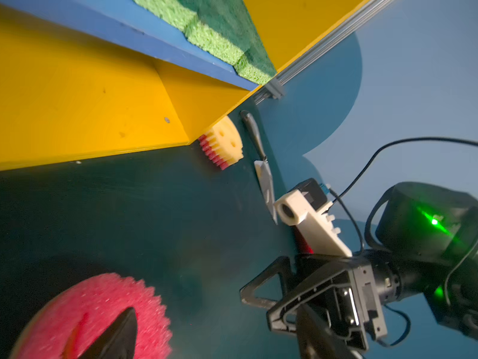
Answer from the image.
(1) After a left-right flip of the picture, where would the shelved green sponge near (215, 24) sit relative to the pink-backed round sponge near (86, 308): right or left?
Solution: Left.
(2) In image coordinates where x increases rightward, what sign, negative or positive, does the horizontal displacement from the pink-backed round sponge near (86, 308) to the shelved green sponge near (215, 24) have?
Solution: Positive.
